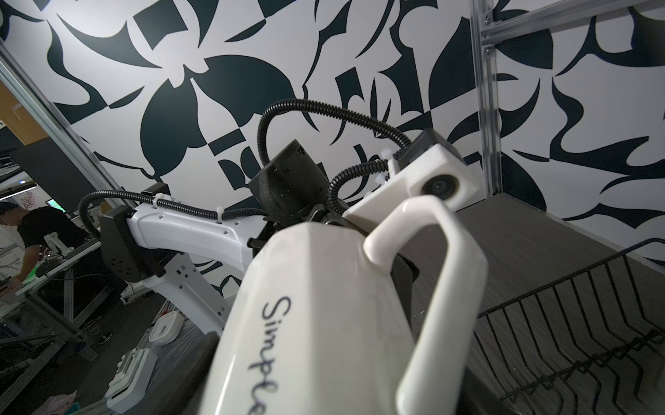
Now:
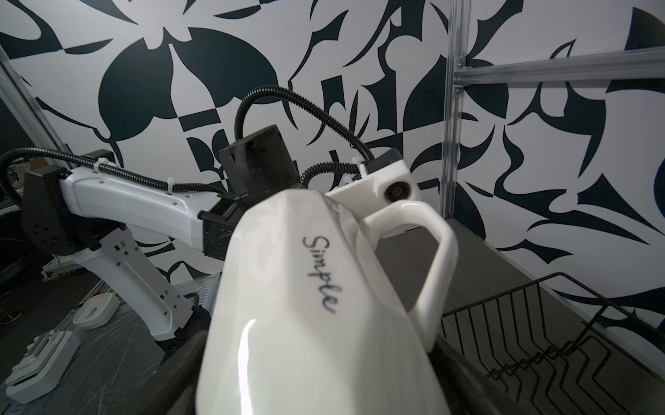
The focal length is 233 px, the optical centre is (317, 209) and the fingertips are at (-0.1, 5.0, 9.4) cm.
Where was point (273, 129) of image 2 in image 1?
[293, 145]
